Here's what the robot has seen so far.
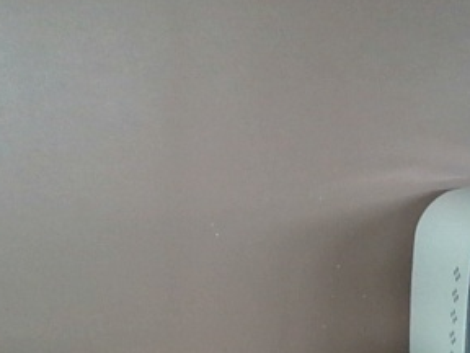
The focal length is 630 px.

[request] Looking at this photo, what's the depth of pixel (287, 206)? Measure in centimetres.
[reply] 52.2
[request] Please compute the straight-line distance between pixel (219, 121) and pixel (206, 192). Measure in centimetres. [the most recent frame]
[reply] 5.8
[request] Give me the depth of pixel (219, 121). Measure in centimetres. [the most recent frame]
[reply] 52.3
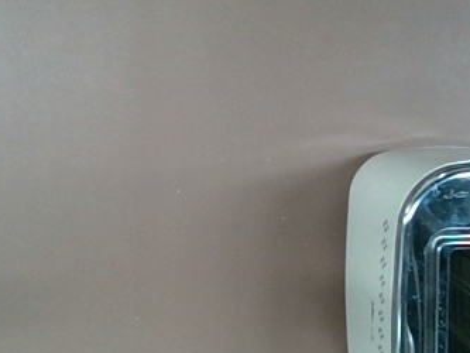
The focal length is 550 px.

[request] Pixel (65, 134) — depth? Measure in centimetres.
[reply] 52.0
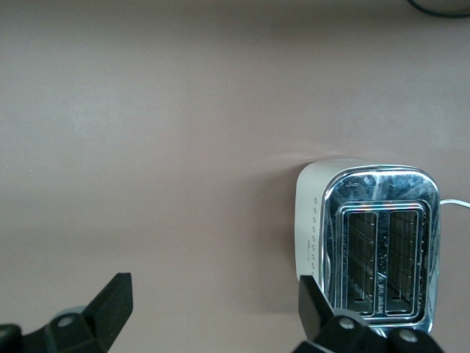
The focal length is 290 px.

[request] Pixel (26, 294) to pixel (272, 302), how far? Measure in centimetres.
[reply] 47.8
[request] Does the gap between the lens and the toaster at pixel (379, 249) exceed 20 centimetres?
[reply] Yes
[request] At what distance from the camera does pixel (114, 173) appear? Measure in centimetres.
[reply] 52.2
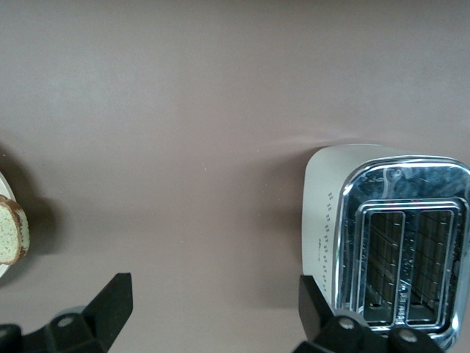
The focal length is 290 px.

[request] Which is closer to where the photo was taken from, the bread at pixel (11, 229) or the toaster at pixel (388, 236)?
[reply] toaster
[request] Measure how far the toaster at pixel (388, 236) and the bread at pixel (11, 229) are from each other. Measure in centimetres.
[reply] 51.6
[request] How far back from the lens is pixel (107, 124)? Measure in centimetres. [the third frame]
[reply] 51.2
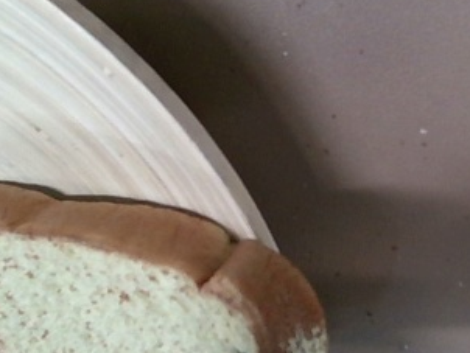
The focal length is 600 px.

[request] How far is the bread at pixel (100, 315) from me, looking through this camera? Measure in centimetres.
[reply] 15.8
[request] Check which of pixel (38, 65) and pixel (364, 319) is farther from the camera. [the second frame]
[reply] pixel (38, 65)
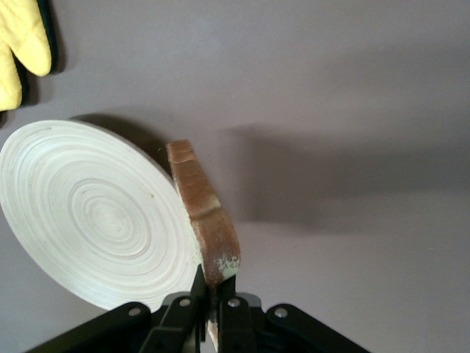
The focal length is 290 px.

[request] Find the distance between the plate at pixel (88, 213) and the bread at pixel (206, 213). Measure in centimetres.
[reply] 32.0
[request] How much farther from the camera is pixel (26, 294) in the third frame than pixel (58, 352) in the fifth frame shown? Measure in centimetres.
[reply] 36.6
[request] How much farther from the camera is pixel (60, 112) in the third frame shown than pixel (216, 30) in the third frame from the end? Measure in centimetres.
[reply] 8.2
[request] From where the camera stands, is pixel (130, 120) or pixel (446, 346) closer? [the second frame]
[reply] pixel (446, 346)
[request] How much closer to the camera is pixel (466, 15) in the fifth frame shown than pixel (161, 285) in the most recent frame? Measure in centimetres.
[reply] 25.7
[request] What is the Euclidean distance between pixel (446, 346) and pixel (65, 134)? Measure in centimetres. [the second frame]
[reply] 37.4
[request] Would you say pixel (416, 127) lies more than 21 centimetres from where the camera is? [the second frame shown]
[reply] Yes
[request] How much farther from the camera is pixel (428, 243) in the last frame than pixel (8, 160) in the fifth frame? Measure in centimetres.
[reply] 13.0
